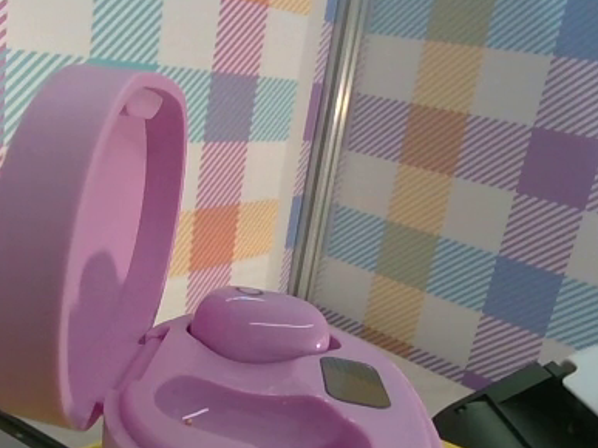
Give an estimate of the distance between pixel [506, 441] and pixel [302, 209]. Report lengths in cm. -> 78.6 cm
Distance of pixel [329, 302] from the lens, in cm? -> 101.1 cm
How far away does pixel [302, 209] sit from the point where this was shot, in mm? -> 986 mm
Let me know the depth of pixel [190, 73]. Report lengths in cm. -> 71.6 cm
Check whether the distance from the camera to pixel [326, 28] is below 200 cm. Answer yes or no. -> yes
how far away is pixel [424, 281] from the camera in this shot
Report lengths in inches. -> 35.8 in
